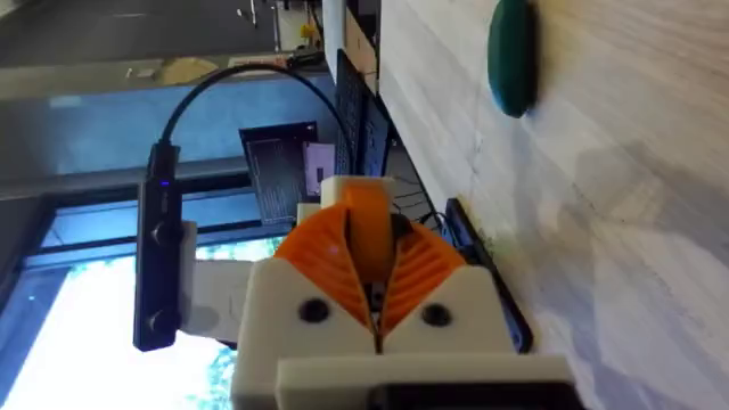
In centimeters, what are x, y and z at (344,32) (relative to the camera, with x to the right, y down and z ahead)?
(-12.2, -81.7, 204.2)

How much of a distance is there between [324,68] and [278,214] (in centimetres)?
153.6

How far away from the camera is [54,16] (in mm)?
5174

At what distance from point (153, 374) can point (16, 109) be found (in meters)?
2.003

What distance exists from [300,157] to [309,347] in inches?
74.82

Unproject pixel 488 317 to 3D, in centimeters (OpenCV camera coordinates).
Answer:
(4.0, 4.0, 14.1)

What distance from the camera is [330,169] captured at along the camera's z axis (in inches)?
74.53

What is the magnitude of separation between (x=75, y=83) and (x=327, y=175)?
2.266 metres

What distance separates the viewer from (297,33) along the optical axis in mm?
5497

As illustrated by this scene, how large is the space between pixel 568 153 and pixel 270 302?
23.1 centimetres

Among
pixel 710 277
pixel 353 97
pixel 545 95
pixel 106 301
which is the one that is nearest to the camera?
pixel 710 277

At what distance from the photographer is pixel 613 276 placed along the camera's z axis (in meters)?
0.257

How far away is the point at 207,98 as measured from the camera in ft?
10.060

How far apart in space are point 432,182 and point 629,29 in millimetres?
382

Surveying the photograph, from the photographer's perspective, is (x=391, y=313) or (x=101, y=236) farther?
(x=101, y=236)

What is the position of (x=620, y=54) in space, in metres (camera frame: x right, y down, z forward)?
(0.139, -0.080, 0.231)

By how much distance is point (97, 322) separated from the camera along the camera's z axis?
2.756 metres

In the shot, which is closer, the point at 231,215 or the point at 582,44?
the point at 582,44

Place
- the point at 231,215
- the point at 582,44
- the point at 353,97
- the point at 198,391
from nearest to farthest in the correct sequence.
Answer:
the point at 582,44, the point at 353,97, the point at 198,391, the point at 231,215

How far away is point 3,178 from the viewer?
3.035m

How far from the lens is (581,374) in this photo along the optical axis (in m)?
0.302

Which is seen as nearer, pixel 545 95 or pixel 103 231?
pixel 545 95

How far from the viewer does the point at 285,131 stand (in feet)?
6.434
